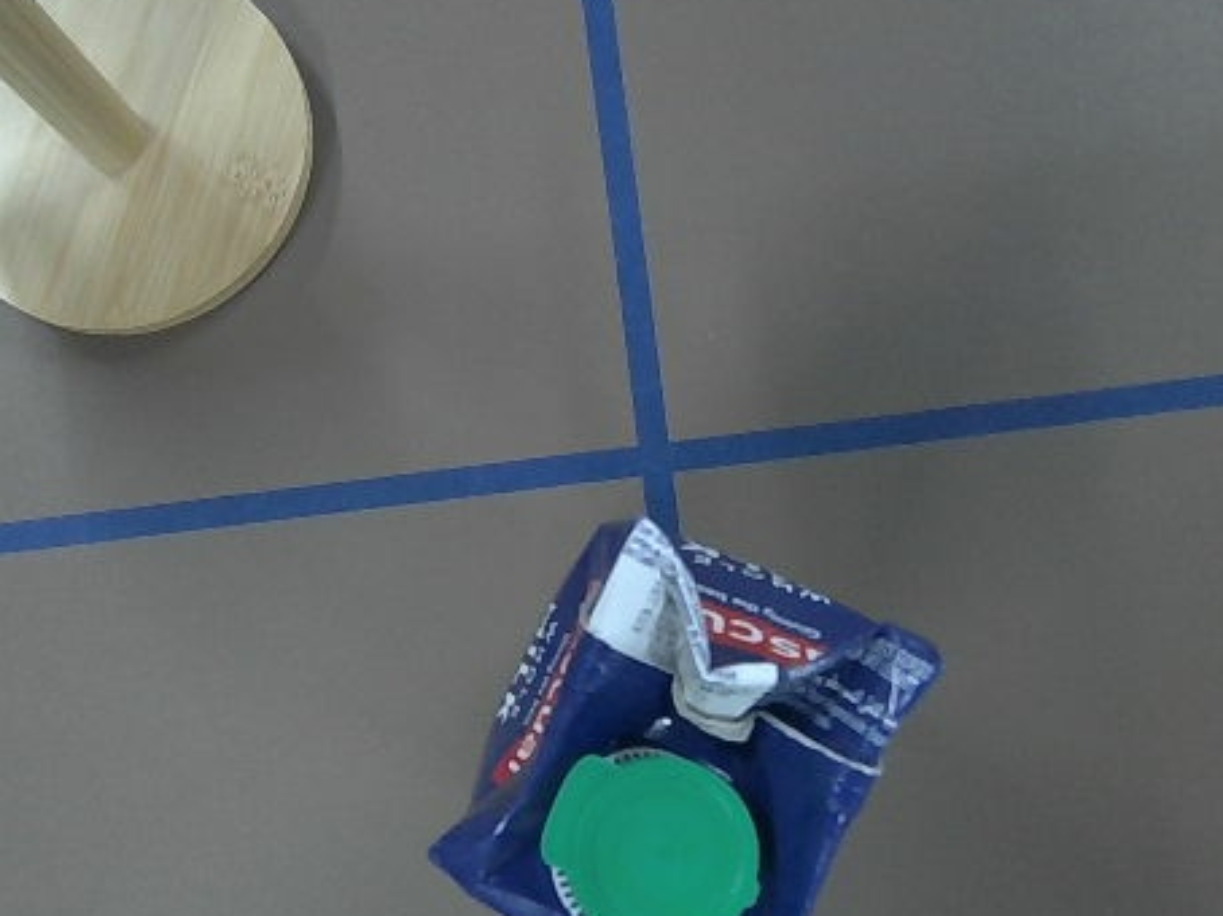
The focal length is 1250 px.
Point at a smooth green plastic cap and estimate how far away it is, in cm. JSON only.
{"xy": [650, 841], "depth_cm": 20.1}
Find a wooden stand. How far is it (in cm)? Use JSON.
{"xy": [122, 117], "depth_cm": 38.9}
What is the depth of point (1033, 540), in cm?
39.6
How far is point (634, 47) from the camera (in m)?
0.417
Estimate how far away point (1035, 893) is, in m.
0.386
